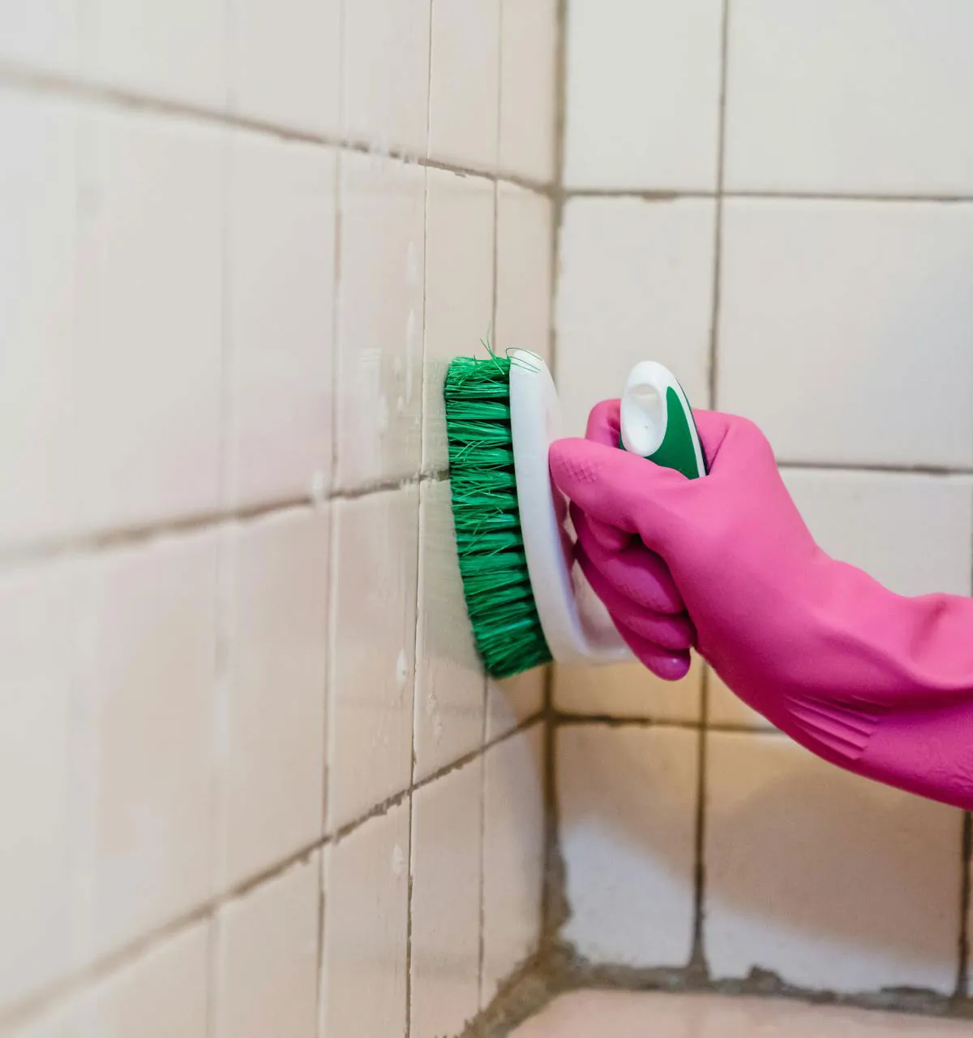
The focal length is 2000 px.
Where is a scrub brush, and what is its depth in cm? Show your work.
Position in the image: (533, 508)
Opposite edges: (518, 671), (546, 366)
Size in the image = √((546 - 518)² + (671 - 366)²) = 306 px
True size ≈ 14.0 cm
Distance from the camera = focal length · true size / size in the image = 2000 · 14.0 / 306 = 91.5 cm
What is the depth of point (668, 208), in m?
1.053
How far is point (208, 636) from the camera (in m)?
0.714
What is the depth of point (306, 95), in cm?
75.9
